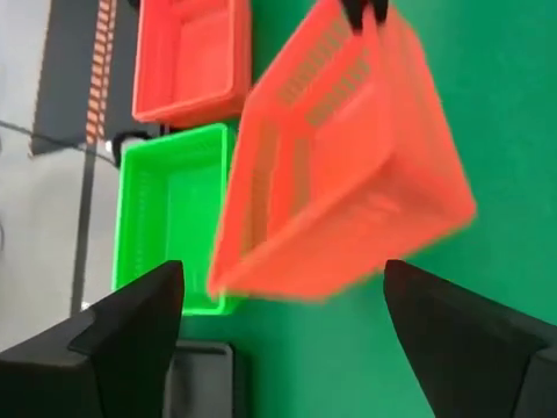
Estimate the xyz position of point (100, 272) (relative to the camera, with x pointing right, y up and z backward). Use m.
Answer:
(-0.739, -0.262, -1.501)

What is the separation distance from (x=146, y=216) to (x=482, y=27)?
13.05 inches

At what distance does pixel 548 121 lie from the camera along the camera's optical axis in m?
0.28

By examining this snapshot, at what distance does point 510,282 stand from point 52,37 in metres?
2.38

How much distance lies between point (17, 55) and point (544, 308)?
263.9cm

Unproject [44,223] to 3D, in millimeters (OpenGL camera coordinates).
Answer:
(-1112, -69, -1699)

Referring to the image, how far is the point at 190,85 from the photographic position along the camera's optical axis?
41.0 centimetres

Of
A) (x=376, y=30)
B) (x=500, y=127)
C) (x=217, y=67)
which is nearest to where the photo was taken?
(x=376, y=30)

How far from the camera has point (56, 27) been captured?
1.96 meters

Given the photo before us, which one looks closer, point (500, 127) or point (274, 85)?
point (274, 85)

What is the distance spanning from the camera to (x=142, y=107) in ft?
1.20

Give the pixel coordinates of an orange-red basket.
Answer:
(342, 174)

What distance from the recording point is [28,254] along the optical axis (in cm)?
169.8

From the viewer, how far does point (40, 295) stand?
1.61 m

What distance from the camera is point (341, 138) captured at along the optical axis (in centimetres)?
24.6

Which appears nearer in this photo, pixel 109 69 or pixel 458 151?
pixel 458 151

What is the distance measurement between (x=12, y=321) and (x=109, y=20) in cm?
151.7

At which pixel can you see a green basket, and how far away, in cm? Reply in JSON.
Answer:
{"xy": [167, 215], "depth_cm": 37.5}

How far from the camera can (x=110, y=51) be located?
1.74 metres
